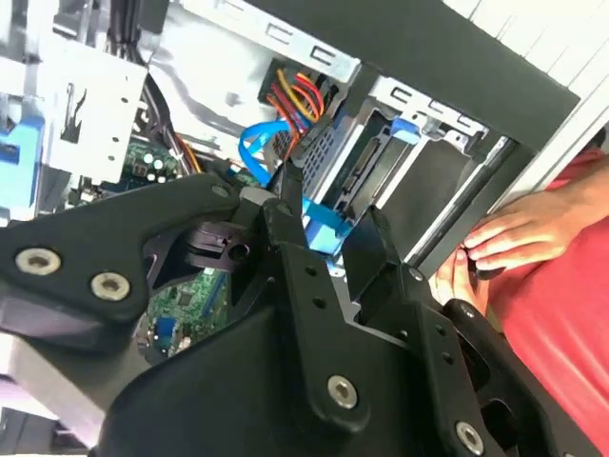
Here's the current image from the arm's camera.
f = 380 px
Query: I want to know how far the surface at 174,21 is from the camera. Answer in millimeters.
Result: Seen from the camera, the surface at 174,21 lies at a depth of 295 mm.
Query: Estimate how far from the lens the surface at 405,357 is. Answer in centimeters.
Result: Relative to the camera, the surface at 405,357 sits at a depth of 8.9 cm.
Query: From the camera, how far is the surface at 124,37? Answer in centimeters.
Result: In camera coordinates, the surface at 124,37 has a depth of 17.4 cm.
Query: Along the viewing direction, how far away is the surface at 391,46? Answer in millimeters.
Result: Looking through the camera, the surface at 391,46 is about 171 mm away.
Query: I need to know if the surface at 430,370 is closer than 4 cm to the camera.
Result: Nope
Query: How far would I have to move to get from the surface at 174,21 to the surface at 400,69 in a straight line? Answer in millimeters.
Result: The distance separating the surface at 174,21 and the surface at 400,69 is roughly 207 mm.
